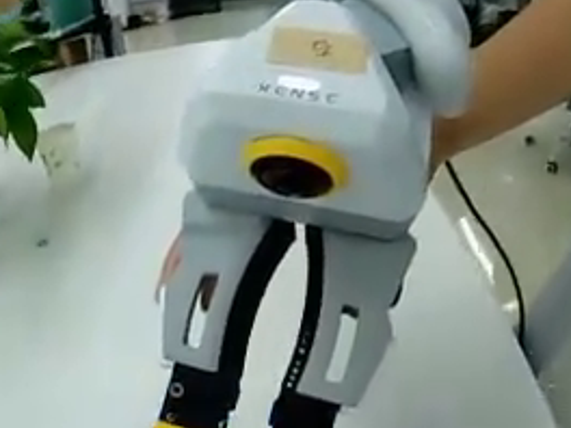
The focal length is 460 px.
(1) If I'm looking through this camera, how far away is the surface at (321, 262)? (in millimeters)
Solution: 161 millimeters.
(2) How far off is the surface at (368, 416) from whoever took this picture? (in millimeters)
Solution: It's about 298 millimeters away.
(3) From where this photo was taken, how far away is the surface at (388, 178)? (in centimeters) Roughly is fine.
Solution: Approximately 12 centimeters.
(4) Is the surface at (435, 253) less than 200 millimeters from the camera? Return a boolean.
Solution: false
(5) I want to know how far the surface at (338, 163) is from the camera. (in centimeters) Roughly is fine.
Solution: Roughly 11 centimeters.
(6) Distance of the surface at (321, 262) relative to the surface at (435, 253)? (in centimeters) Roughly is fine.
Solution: I get 32 centimeters.
